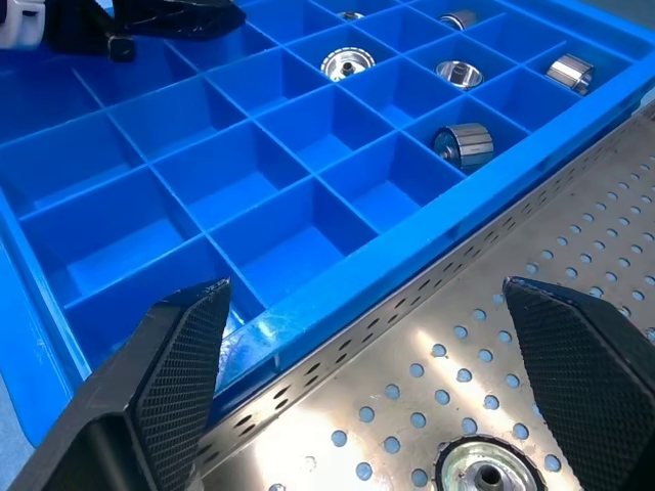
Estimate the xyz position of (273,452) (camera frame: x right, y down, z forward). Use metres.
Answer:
(-0.020, 0.083, 0.160)

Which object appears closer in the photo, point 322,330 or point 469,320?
point 322,330

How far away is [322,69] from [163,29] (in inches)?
3.88

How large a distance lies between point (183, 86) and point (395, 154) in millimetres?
125

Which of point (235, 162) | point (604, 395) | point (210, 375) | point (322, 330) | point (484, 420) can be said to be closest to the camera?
point (604, 395)

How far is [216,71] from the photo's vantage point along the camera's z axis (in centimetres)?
23.4

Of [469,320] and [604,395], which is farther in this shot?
[469,320]

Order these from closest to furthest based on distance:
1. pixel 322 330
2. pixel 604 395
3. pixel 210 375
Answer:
pixel 604 395 < pixel 210 375 < pixel 322 330

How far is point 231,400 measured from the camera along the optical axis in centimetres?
12.0

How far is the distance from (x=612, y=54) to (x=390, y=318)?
0.224 meters

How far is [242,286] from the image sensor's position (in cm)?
15.7

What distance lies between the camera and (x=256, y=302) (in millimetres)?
155

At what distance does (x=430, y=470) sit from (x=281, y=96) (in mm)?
235

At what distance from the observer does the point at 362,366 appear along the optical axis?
0.184 metres

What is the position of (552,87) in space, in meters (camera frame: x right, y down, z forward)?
(0.138, -0.094, 0.240)

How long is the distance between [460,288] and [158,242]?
157 mm

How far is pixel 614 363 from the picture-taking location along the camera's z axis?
0.064m

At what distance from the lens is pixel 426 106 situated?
0.256 m

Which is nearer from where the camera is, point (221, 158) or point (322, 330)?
point (322, 330)

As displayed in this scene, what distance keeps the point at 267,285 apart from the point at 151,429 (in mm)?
135

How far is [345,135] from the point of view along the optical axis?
24.8 centimetres

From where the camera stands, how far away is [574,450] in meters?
0.074

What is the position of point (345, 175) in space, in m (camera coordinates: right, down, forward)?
(0.012, -0.035, 0.205)
